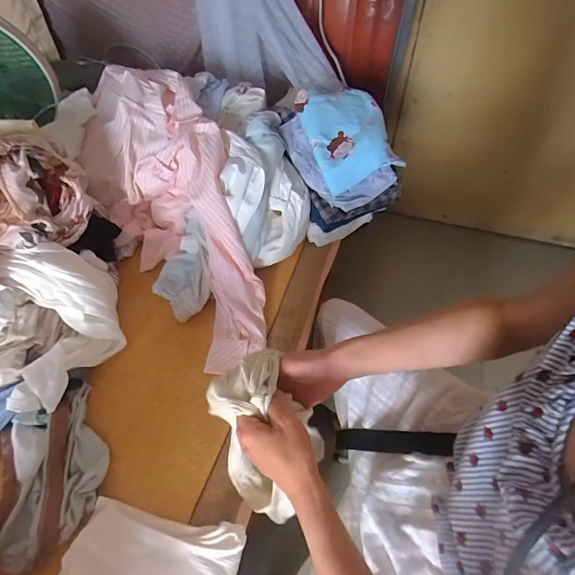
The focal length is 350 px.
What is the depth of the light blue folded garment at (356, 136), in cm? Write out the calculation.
Edges: (302, 89), (347, 191)
Real size: about 22.0 cm
Apparent size = sqrt((347 - 302)^2 + (191 - 89)^2) = 111 px
Distance from the camera = focal length * real size / apparent size = 350 * 22.0 / 111 = 69.4 cm
